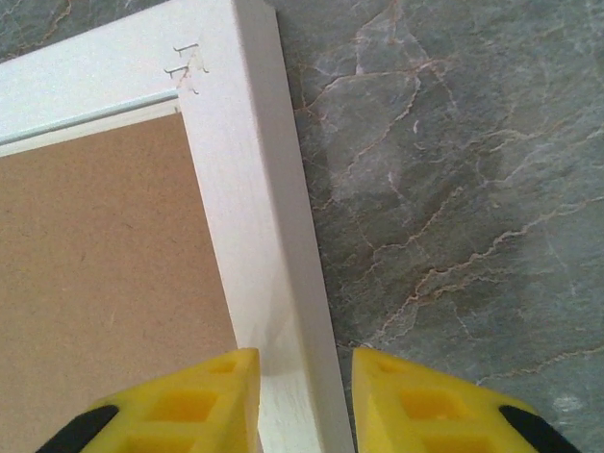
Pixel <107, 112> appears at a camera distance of 95 millimeters.
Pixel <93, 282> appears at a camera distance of 132 millimeters.
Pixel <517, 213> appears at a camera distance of 92 millimeters.
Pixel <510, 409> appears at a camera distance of 63 millimeters.
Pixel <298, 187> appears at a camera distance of 101 millimeters.
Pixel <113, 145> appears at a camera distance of 113 millimeters.
